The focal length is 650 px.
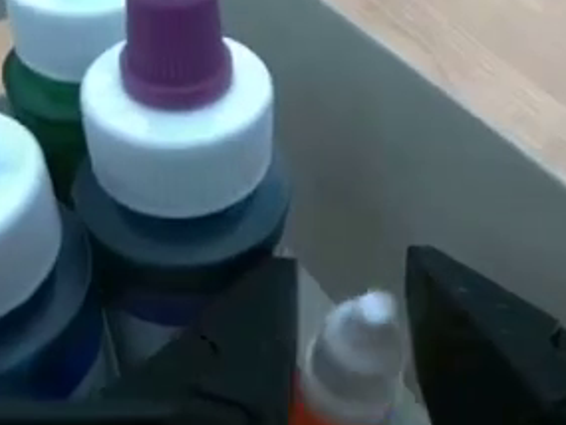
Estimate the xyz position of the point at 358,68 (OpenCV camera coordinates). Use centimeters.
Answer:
(1.6, -3.1, 13.8)

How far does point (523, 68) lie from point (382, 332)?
8.05 inches

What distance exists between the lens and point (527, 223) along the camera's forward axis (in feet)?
0.367

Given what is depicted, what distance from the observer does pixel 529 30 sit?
293 mm

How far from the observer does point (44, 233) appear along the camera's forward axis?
0.273ft

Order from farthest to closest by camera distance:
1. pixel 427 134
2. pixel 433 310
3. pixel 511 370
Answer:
pixel 427 134 > pixel 433 310 > pixel 511 370

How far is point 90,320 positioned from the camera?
0.096 meters

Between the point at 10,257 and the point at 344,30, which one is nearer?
the point at 10,257

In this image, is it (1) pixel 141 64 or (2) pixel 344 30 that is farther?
(2) pixel 344 30

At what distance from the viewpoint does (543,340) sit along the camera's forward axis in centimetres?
7.2

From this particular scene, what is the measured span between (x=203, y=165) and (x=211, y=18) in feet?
0.063

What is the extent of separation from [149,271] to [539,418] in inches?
2.11

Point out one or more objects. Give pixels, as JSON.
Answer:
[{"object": "white cap", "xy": [336, 394]}]

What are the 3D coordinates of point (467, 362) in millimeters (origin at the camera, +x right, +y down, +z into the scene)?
(23, 18, 80)

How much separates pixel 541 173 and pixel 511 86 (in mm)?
170

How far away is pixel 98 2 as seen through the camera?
0.334 ft

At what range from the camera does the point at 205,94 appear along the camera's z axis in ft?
0.278

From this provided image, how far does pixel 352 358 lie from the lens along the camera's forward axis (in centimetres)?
10.8
